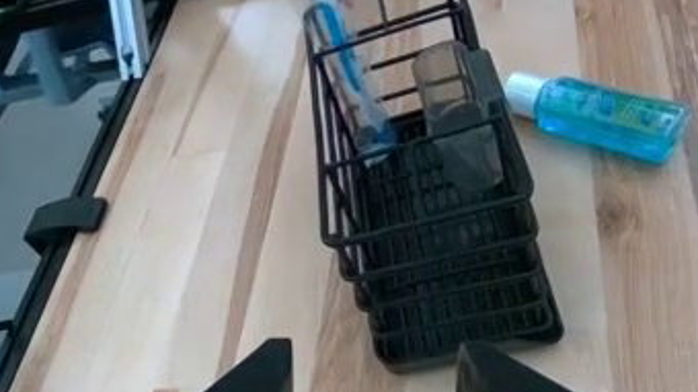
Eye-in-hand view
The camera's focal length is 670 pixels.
For point <202, 364> versus point <631, 343>, closer to the camera is point <631, 343>.
Seen from the camera, point <518, 284> lies at a depth of 281 millimeters.
Point <284, 376> lies at roughly 89 millimeters from the camera.
From the camera's viewpoint, the closer of point <600, 206> and point <290, 222> is point <600, 206>.
In this image, the depth of point <547, 95> is roughly 361 millimeters.
Between point <202, 364> and point <547, 95>, the distance is 229 millimeters.
